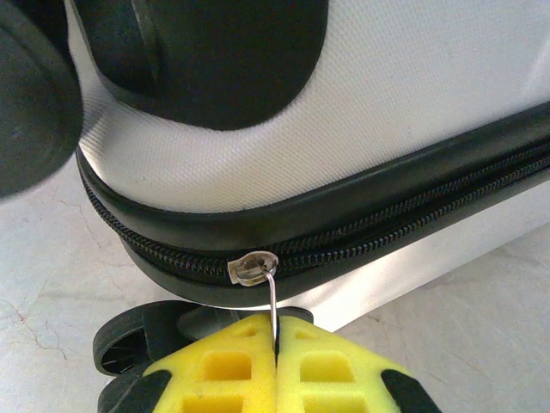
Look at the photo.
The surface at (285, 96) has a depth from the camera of 2.6 inches.
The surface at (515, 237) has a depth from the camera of 8.4 inches.
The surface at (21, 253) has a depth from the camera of 10.6 inches.
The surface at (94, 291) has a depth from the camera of 9.4 inches.
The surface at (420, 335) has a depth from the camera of 7.6 inches.
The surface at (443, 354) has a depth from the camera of 7.3 inches.
